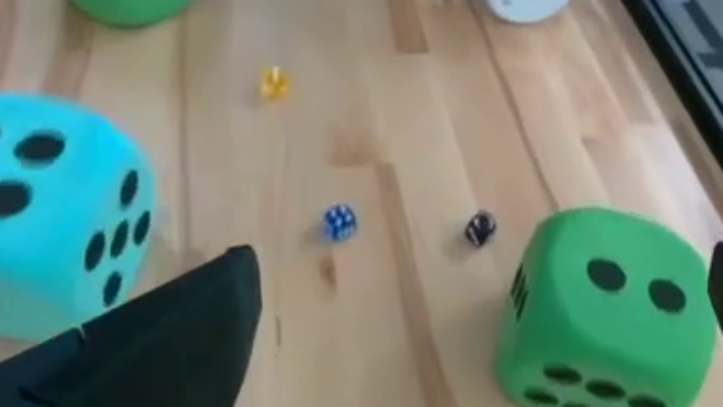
(1) Suppose this photo were printed on window glass so it reads correctly from indoors. Seen from indoors, is the bright green die at pixel <609, 324> to the left or right of the tiny blue die at pixel <339, 215>?
Solution: right
(2) If the gripper and the tiny blue die at pixel <339, 215> were listed in the camera's left-to-right order, would the tiny blue die at pixel <339, 215> come first?
Solution: yes
(3) If y increases upward from the bottom of the image, is the y of the tiny blue die at pixel <339, 215> minus the y of the bright green die at pixel <609, 324> negative or positive?
Solution: positive
